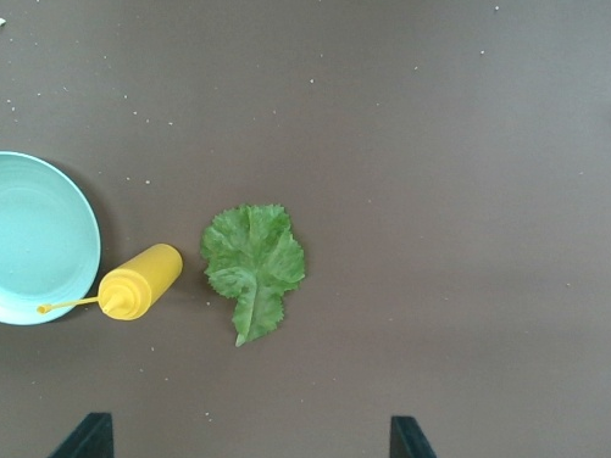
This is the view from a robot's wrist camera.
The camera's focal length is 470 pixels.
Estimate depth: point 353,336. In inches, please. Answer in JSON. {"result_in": 22.4}
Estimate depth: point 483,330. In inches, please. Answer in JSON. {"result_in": 22.5}
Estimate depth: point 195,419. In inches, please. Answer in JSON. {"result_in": 22.8}
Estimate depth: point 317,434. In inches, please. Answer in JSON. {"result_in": 23.1}
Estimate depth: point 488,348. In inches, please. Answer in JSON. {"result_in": 22.6}
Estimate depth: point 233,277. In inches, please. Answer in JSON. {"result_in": 21.0}
